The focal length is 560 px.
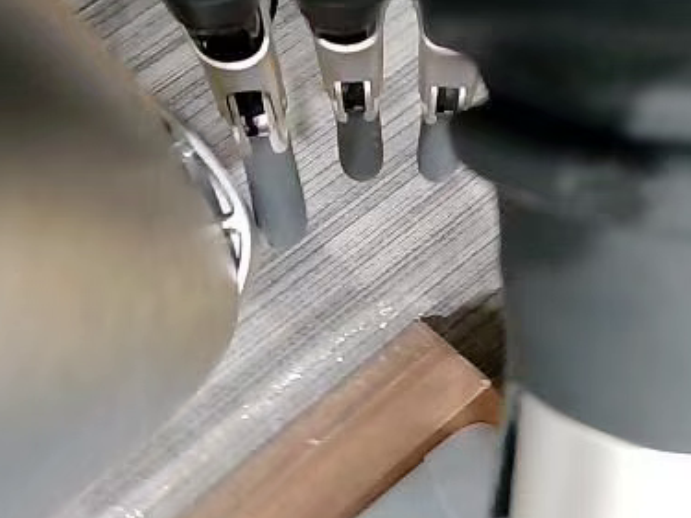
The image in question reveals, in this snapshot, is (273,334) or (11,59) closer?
(11,59)

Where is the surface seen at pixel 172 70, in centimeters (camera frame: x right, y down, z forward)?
(-16.0, -17.6, 53.7)

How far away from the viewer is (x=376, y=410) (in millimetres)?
538

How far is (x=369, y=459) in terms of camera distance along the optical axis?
500 mm

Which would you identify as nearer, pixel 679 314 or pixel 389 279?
pixel 679 314

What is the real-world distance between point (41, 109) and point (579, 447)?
10.3cm

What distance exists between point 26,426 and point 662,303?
0.110 metres

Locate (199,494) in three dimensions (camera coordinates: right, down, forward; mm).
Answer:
(-154, 253, 613)

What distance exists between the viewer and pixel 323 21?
13.3 centimetres

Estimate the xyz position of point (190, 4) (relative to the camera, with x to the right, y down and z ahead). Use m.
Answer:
(-0.029, -0.049, 0.110)

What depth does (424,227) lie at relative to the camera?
638mm

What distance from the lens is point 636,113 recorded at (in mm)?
50

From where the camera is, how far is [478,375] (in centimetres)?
49.8

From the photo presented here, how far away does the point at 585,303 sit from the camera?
0.059 meters

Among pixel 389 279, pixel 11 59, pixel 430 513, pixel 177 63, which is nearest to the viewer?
pixel 11 59

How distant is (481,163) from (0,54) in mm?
82

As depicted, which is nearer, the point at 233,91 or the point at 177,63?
the point at 233,91

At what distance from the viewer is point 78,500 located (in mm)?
633

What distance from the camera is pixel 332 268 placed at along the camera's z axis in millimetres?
626

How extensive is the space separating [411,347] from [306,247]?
0.157 m

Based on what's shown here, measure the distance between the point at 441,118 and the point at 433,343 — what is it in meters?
0.432

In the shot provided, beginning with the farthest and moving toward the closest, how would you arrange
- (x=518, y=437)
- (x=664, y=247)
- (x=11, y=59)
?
(x=11, y=59) > (x=518, y=437) > (x=664, y=247)

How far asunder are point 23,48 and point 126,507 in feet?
2.130
